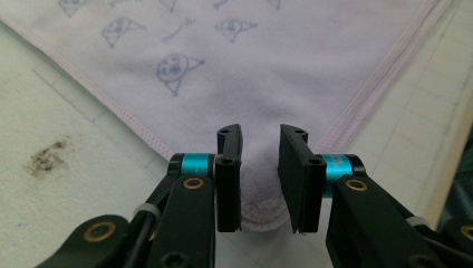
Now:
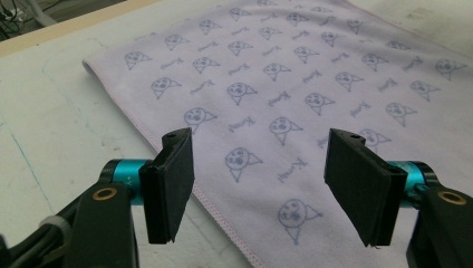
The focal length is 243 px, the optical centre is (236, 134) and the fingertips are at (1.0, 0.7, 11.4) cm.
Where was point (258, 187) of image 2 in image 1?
[136, 49]
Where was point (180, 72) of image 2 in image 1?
out of view
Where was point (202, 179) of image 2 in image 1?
[74, 53]
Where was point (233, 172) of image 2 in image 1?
[109, 40]
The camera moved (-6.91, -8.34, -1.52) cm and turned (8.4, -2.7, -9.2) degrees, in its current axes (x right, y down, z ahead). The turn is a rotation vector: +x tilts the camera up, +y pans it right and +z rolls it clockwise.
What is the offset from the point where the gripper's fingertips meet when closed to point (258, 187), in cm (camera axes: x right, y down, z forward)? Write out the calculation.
In image 1: (136, 49)
Lens distortion: small
With the camera's turn undone = (136, 49) rotated by (-8.4, 2.7, 9.2) degrees = (164, 75)
Parallax in y = 75 − 187 = -112 px
Pixels from centre = 75 − 134 = -59 px
Depth = (focal length × move down − pixels from centre × move ahead) / parallax = (243 × (-8.34) − (-59) × (-1.52)) / (-112) = (-2026.62 − 89.68) / (-112) = -2116.3 / (-112) = 18.9 cm
Right of the camera = (x − centre x) × depth / focal length = (258 − 236) × 18.9 / 243 = 1.7 cm
Down from the camera = (y − centre y) × depth / focal length = (187 − 134) × 18.9 / 243 = 4.1 cm
From the fingertips = (right, down, depth) − fingertips = (1.7, 4.1, 18.9) − (1.0, 0.7, 11.4) = (0.7, 3.4, 7.5) cm
Would closing now pinch that exact spot? no
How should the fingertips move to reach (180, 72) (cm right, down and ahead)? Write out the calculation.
In image 1: out of view, so can't triangulate
Estimated depth ≈ 27.3 cm
Right of the camera = (x − centre x) × depth / focal length = (180 − 236) × 27.3 / 243 = -6.3 cm
Down from the camera = (y − centre y) × depth / focal length = (72 − 134) × 27.3 / 243 = -7.0 cm
From the fingertips = (right, down, depth) − fingertips = (-6.3, -7.0, 27.3) − (1.0, 0.7, 11.4) = (-7.3, -7.7, 15.9) cm
Would closing now pinch that exact spot? no
